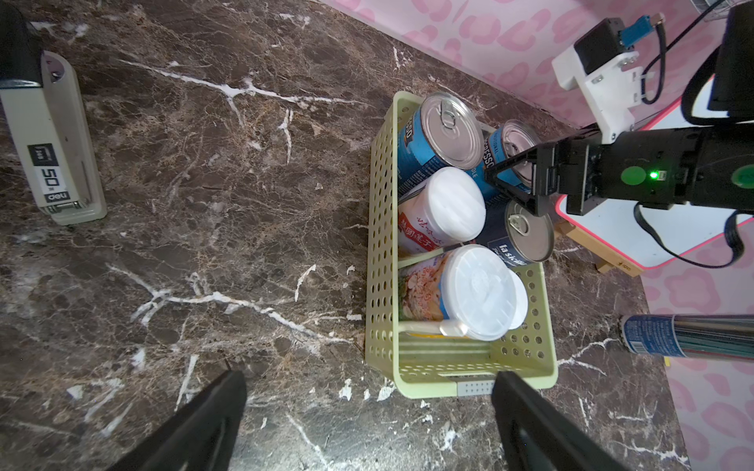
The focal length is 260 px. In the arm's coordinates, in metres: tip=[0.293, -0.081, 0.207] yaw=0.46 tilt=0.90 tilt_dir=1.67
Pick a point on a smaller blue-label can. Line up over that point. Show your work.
Smaller blue-label can: at (515, 140)
Where the gripper would land: (287, 356)
Offset right in the image: about 0.222 m
Offset up in the image: about 0.223 m
Image right, in the arm's axes = (cos(yaw), sin(yaw)) = (cos(0.46), sin(0.46)) = (0.896, 0.444)
Image up, in the arm's axes = (-sin(yaw), cos(yaw)) = (-0.444, 0.896)
Move = offset right * image right + offset up * image up = 0.222 * (0.896, 0.444) + 0.223 * (-0.444, 0.896) = (0.100, 0.298) m
New position = tip + move = (0.293, -0.081) + (0.100, 0.298) = (0.393, 0.217) m
Length of the move = sqrt(0.100^2 + 0.298^2) = 0.314 m
Lined up to begin with (within 0.02 m)? 0.314 >= 0.02, so no
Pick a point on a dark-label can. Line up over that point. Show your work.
Dark-label can: at (529, 230)
Where the gripper would land: (287, 356)
Offset right in the image: about 0.226 m
Offset up in the image: about 0.118 m
Image right, in the arm's axes = (cos(yaw), sin(yaw)) = (cos(0.46), sin(0.46)) = (0.896, 0.444)
Image up, in the arm's axes = (-sin(yaw), cos(yaw)) = (-0.444, 0.896)
Move = offset right * image right + offset up * image up = 0.226 * (0.896, 0.444) + 0.118 * (-0.444, 0.896) = (0.150, 0.206) m
New position = tip + move = (0.293, -0.081) + (0.150, 0.206) = (0.443, 0.125) m
Length of the move = sqrt(0.150^2 + 0.206^2) = 0.255 m
Lined up to begin with (within 0.02 m)? 0.255 >= 0.02, so no
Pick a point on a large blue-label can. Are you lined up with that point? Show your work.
Large blue-label can: at (444, 131)
Where the gripper would land: (287, 356)
Offset right in the image: about 0.113 m
Offset up in the image: about 0.196 m
Image right, in the arm's axes = (cos(yaw), sin(yaw)) = (cos(0.46), sin(0.46)) = (0.896, 0.444)
Image up, in the arm's axes = (-sin(yaw), cos(yaw)) = (-0.444, 0.896)
Move = offset right * image right + offset up * image up = 0.113 * (0.896, 0.444) + 0.196 * (-0.444, 0.896) = (0.014, 0.226) m
New position = tip + move = (0.293, -0.081) + (0.014, 0.226) = (0.307, 0.145) m
Length of the move = sqrt(0.014^2 + 0.226^2) = 0.226 m
Lined up (within 0.02 m)? 0.226 >= 0.02, so no
